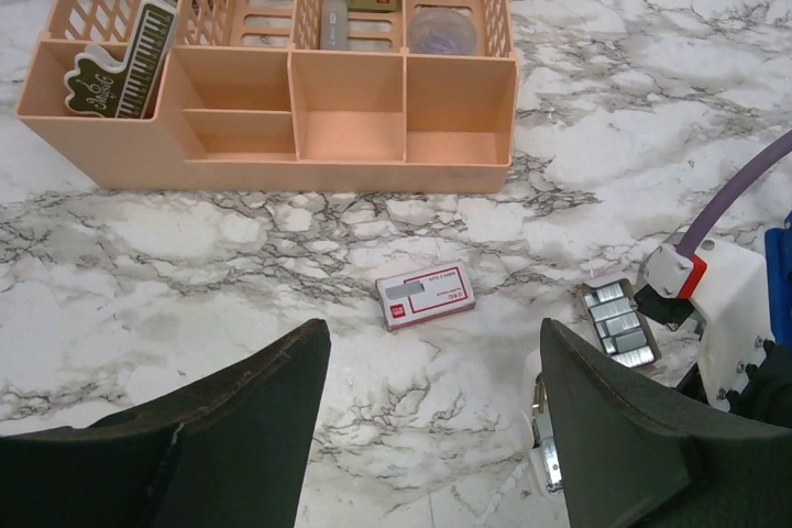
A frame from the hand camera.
What is the projected distance from the fingertips to the orange desk organizer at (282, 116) along the approach direction? Tell me briefly.
Still 23.1cm.
how far sideways is the orange desk organizer from the tool tip
Tell me briefly.
11.9cm left, approximately.
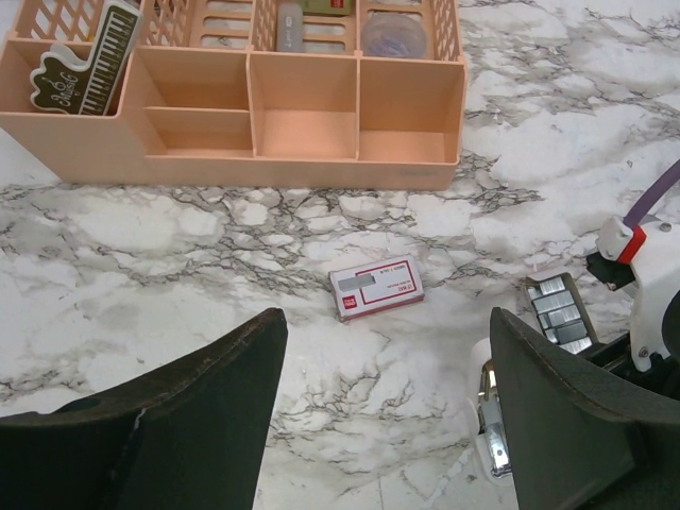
What is the projected distance from the fingertips to the orange desk organizer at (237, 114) along the approach direction? Tell me briefly.
Still 23.1cm.
how far sideways is the orange desk organizer from the tool tip
Tell me briefly.
12.2cm left, approximately.
